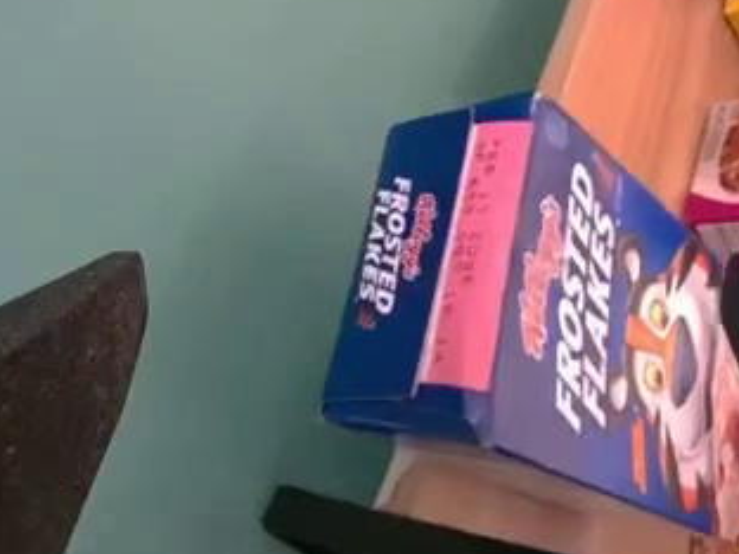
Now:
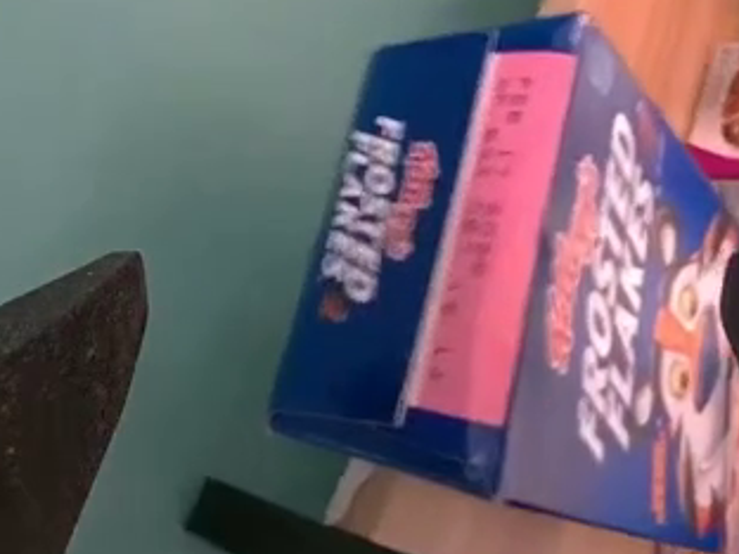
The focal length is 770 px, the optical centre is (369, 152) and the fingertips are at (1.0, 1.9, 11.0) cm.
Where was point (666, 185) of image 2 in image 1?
[626, 218]
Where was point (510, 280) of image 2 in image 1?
[489, 287]
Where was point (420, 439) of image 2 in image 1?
[430, 405]
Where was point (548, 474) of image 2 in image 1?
[530, 431]
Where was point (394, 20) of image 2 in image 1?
[418, 98]
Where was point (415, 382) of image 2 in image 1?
[425, 365]
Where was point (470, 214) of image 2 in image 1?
[459, 241]
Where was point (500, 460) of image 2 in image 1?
[490, 416]
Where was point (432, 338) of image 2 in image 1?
[435, 332]
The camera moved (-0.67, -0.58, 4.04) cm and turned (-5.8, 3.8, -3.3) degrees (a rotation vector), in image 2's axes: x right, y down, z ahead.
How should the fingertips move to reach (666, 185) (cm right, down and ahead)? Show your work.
Match in image 1: (626, 218)
Lens distortion: small
Corrected for the turn = (626, 218) rotated by (5.8, -3.8, 3.3) degrees = (568, 152)
Shift in x = 568 - 666 = -98 px
Pixels from centre = 568 - 369 = 199 px
Depth = (focal length * move right - pixels from centre * move ahead) / shift = (770 * (-0.67) - 199 * 4.04) / (-98) = (-515.9 - 803.96) / (-98) = -1319.86 / (-98) = 13.5 cm
Right of the camera = (x - centre x) * depth / focal length = (666 - 369) * 13.5 / 770 = 5.2 cm
Down from the camera = (y - centre y) * depth / focal length = (185 - 152) * 13.5 / 770 = 0.6 cm
Offset = (right, down, depth) - fingertips = (5.2, 0.6, 13.5) - (1.0, 1.9, 11.0) = (4.2, -1.3, 2.5) cm
Between the fingers? no
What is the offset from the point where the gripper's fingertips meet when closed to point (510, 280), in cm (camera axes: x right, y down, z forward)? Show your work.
Match in image 1: (489, 287)
Lens distortion: small
Corrected for the turn = (489, 287) rotated by (5.8, -3.8, 3.3) degrees = (430, 212)
Shift in x = 430 - 510 = -80 px
Pixels from centre = 430 - 369 = 61 px
Depth = (focal length * move right - pixels from centre * move ahead) / shift = (770 * (-0.67) - 61 * 4.04) / (-80) = (-515.9 - 246.44) / (-80) = -762.34 / (-80) = 9.5 cm
Right of the camera = (x - centre x) * depth / focal length = (510 - 369) * 9.5 / 770 = 1.7 cm
Down from the camera = (y - centre y) * depth / focal length = (280 - 152) * 9.5 / 770 = 1.6 cm
Offset = (right, down, depth) - fingertips = (1.7, 1.6, 9.5) - (1.0, 1.9, 11.0) = (0.7, -0.3, -1.5) cm
Between the fingers? yes
